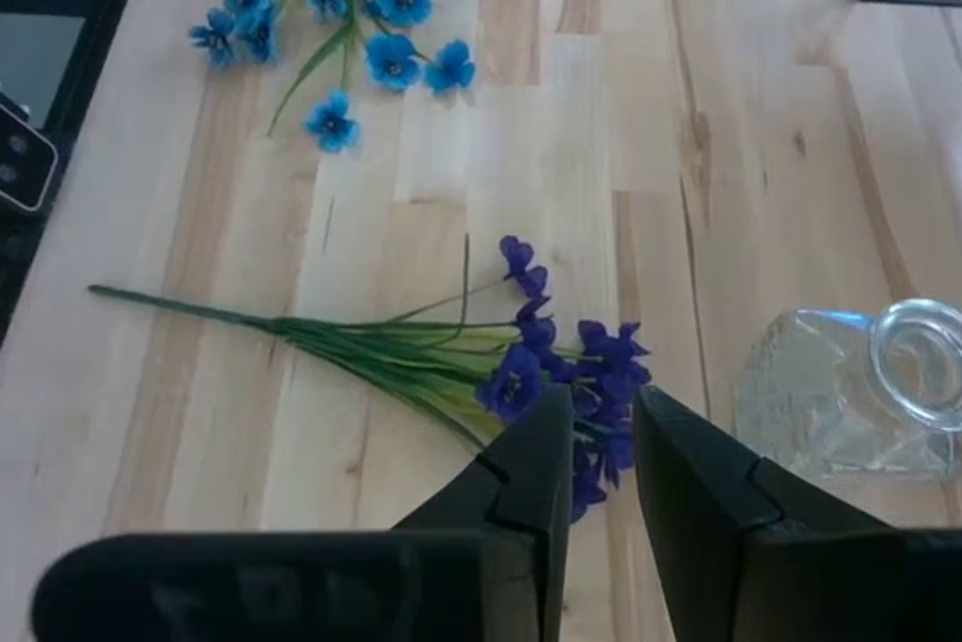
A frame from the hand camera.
Input: how much left or right till im lined up with the green leaf located at (339, 38)
Report lengths in centimetres.
Output: Left: 15.4 cm
Input: Along the gripper's pointing direction, how far is the fingertip plane from the green leaf located at (339, 38)? Report lengths in centimetres.
Output: 31.5 cm
Input: So how far away from us is the purple bloom located at (517, 250) in this picture? Report lengths in centimetres.
Output: 32.6 cm
Input: Should the TCP slide left or right to align with the purple bloom located at (517, 250)?
Output: Left
Input: Along the gripper frame's vertical axis, how far is the green leaf located at (339, 38) from where the gripper points? Report lengths in centimetres.
Output: Up: 9.4 cm
